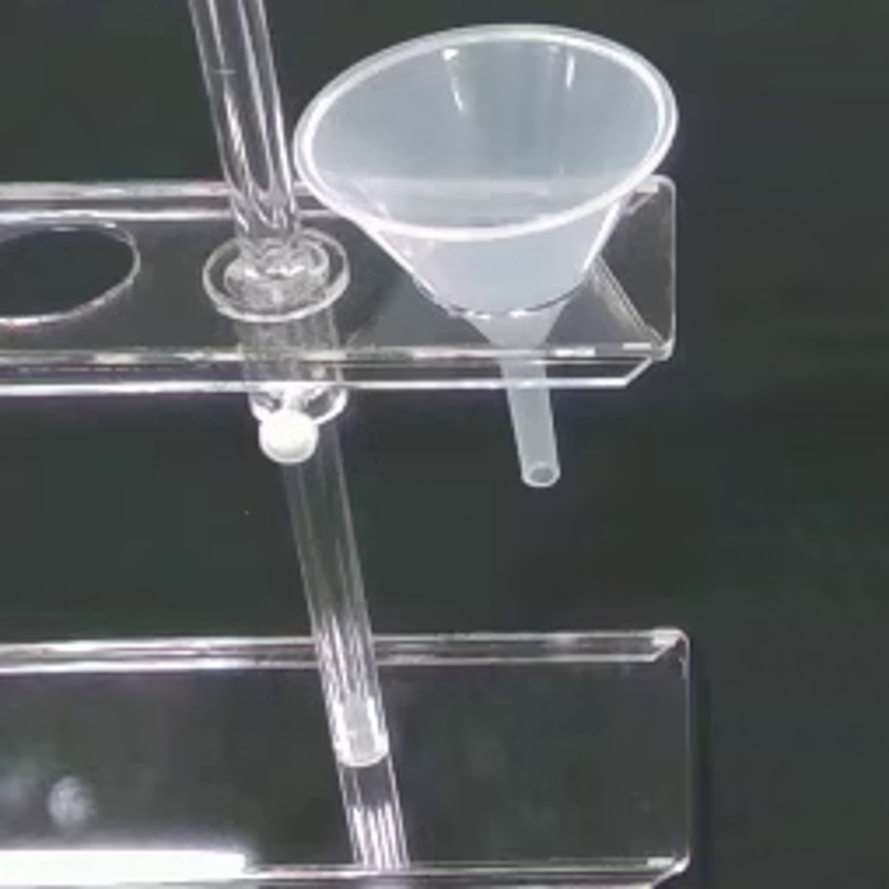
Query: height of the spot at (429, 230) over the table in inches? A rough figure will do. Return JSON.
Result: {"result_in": 9}
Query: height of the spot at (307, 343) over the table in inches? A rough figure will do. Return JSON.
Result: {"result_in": 7}
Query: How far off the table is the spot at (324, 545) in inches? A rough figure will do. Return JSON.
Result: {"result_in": 4}
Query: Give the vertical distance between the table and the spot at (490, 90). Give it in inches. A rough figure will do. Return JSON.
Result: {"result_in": 9}
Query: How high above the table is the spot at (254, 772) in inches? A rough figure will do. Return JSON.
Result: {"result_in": 0}
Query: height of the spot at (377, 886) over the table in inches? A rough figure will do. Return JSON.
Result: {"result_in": 0}
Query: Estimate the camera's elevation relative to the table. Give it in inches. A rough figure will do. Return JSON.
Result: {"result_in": 20}
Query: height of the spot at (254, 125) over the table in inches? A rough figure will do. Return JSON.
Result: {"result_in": 9}
